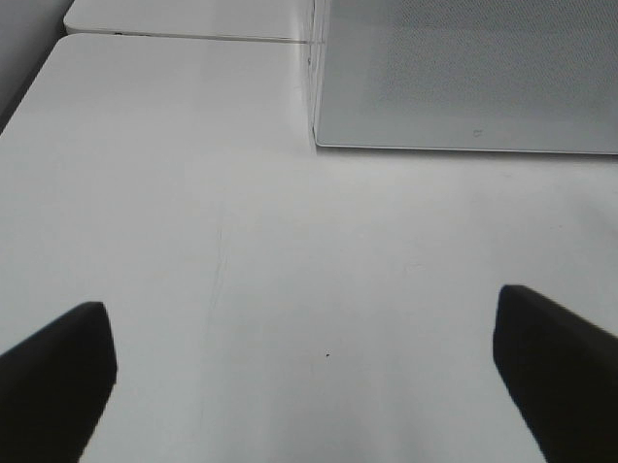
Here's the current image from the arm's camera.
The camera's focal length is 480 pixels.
> Check whether the distance from the camera to the point at 429,262 exceeds 70cm. Reply YES or NO.
NO
> Check whether the distance from the camera to the point at 607,132 exceeds 35cm. Reply YES or NO.
YES
> Check whether the distance from the camera to the point at 310,221 exceeds 30cm. Reply YES or NO.
YES
> Check whether the distance from the camera to the point at 462,327 exceeds 70cm. Reply YES or NO.
NO
> Check whether the distance from the camera to the point at 85,99 exceeds 26cm. Reply YES or NO.
YES
> Check whether the distance from the camera to the point at 160,319 exceeds 15cm. Reply YES or NO.
YES
> What's the camera's distance to the point at 138,164? Tell me briefly.
Approximately 48.0cm.
> Distance, the point at 160,319 to the point at 462,327? Tell me briefly.
Best guess: 23.0cm.
